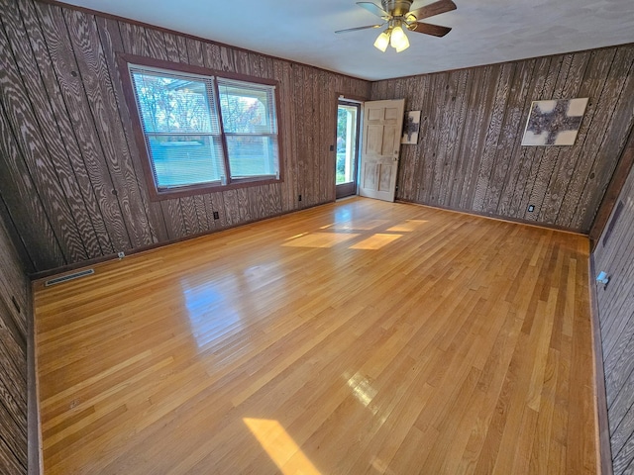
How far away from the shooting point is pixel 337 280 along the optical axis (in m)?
2.59

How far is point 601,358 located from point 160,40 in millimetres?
4842

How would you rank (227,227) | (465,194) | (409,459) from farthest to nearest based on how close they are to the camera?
1. (465,194)
2. (227,227)
3. (409,459)

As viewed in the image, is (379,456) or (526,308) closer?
(379,456)

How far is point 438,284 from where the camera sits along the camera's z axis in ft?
8.32

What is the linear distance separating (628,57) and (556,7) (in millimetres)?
2045

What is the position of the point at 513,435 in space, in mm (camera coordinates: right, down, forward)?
(995, 1005, 1263)

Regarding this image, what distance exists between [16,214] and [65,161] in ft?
2.13

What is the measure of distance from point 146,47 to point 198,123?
852 mm

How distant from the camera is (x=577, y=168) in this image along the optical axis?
365 centimetres

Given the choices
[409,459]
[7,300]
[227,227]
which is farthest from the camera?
[227,227]

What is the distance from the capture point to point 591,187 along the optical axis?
3602 mm

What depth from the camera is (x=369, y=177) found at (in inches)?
228

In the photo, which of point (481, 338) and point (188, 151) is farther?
point (188, 151)

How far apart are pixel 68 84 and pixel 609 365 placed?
189 inches

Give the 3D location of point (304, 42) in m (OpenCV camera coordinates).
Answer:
(-0.16, -2.46, 3.13)

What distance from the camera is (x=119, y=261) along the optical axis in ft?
9.67

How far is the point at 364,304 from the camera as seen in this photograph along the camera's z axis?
2230mm

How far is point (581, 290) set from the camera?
243 centimetres

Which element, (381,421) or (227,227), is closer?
(381,421)

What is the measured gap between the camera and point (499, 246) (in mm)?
3379

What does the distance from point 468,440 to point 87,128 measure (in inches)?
158

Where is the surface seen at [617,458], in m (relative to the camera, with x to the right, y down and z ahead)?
(1.30, 0.96, 1.08)
